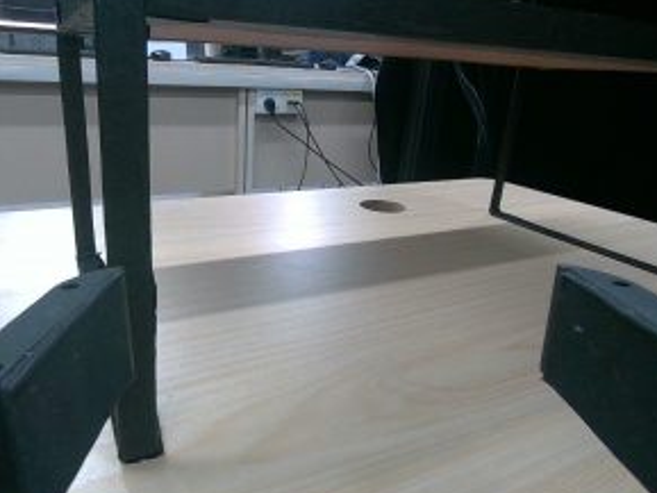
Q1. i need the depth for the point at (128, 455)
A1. I'd say 18.4 centimetres.

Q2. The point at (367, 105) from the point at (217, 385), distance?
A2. Roughly 189.7 centimetres.

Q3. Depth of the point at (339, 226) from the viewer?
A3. About 51.0 centimetres from the camera.

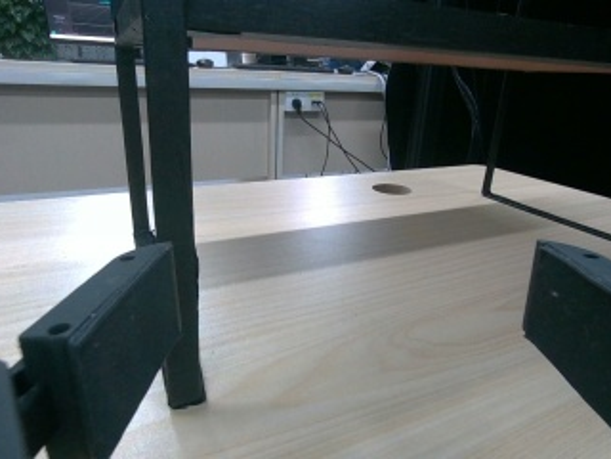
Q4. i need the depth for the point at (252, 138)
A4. I'd say 171.7 centimetres.

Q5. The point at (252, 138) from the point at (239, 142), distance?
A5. Roughly 5.8 centimetres.

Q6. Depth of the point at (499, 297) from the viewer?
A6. About 30.1 centimetres from the camera.

